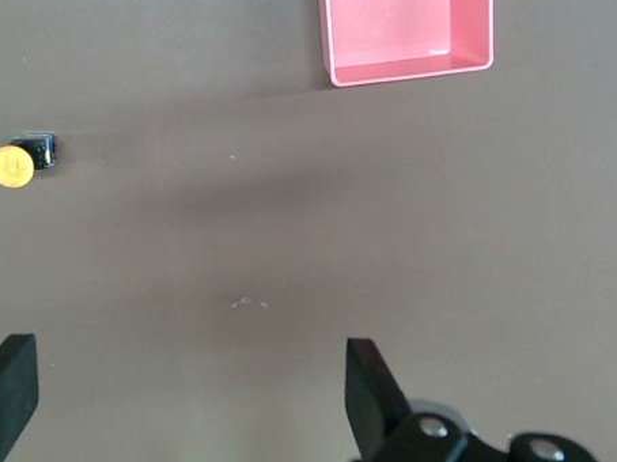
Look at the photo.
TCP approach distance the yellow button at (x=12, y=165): 310 mm
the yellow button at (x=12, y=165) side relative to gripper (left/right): left
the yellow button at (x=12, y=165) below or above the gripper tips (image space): above
